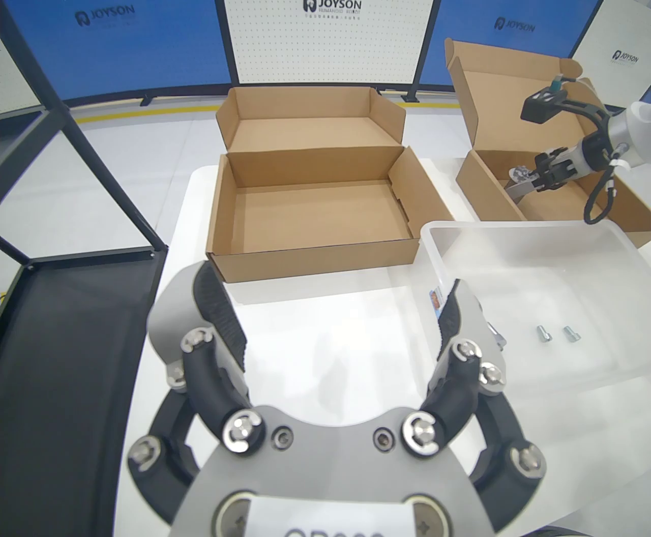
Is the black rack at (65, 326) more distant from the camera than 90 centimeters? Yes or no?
no
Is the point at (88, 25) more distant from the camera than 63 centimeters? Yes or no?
yes
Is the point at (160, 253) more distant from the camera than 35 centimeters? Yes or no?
yes
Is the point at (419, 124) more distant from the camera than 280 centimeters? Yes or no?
no
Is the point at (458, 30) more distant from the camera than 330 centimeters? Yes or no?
no
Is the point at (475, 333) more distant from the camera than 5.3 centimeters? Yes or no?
yes
